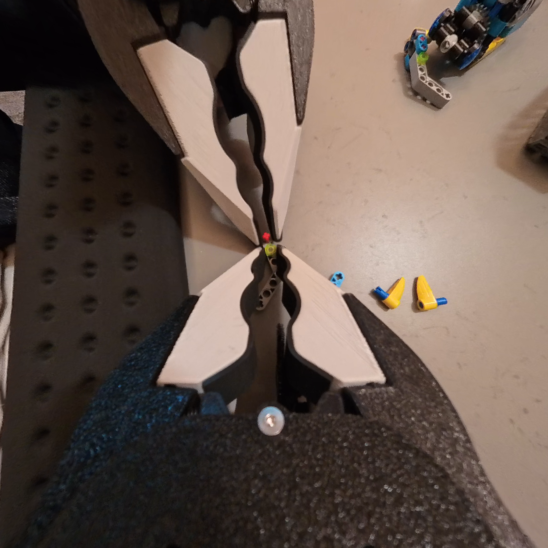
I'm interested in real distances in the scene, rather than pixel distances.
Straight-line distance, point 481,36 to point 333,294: 236mm.
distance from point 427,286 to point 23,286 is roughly 246mm
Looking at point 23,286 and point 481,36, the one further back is point 481,36.
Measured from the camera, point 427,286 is 150mm away.
